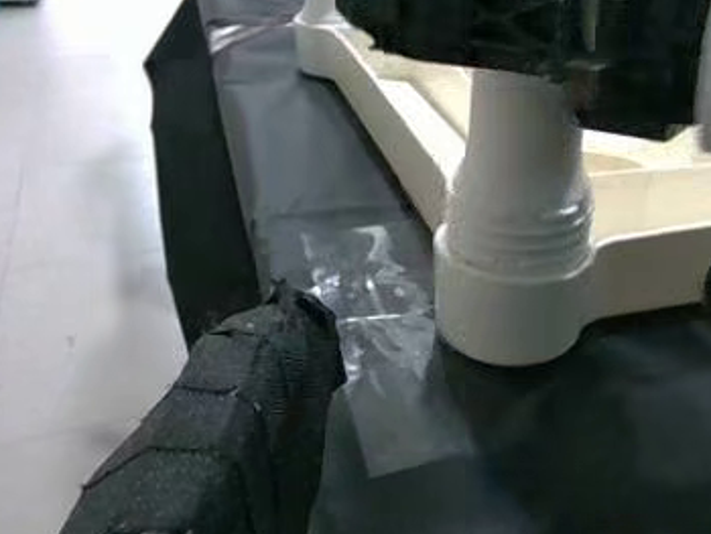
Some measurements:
### Depth comparison between the spot at pixel column 584, row 319 and the spot at pixel column 512, row 72: which is farther?
A. the spot at pixel column 584, row 319 B. the spot at pixel column 512, row 72
A.

### Depth comparison between the spot at pixel column 514, row 114 and the spot at pixel column 590, row 323: which is farther?
A. the spot at pixel column 514, row 114 B. the spot at pixel column 590, row 323
B.

### Depth comparison between the spot at pixel column 508, row 147 and the spot at pixel column 624, row 331: which is farther?
A. the spot at pixel column 508, row 147 B. the spot at pixel column 624, row 331
B.

### What depth does the camera see the spot at pixel column 537, row 126 at?
A. 22.2 cm B. 13.9 cm
A.

### Roughly how far is the spot at pixel column 514, row 114 from the spot at pixel column 537, row 126 in the actual scene?
0.7 cm.

